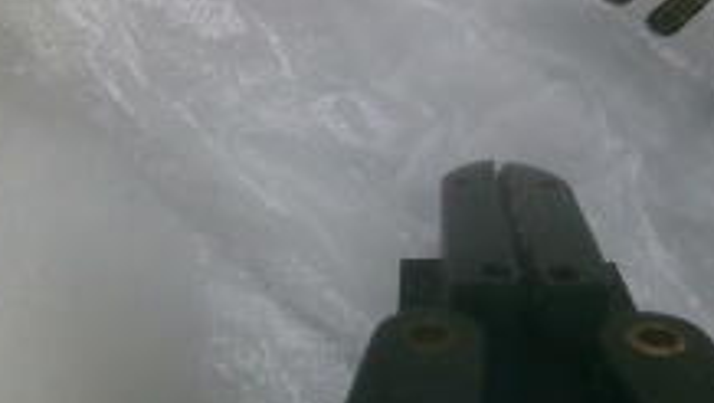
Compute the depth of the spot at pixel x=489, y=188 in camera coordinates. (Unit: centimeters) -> 10
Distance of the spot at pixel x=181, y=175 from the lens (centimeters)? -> 15
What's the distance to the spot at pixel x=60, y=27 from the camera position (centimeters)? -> 17
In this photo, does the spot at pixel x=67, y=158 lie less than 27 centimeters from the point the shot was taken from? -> yes
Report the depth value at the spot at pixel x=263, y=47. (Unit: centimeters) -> 15
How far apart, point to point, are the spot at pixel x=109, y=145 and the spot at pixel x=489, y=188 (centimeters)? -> 9
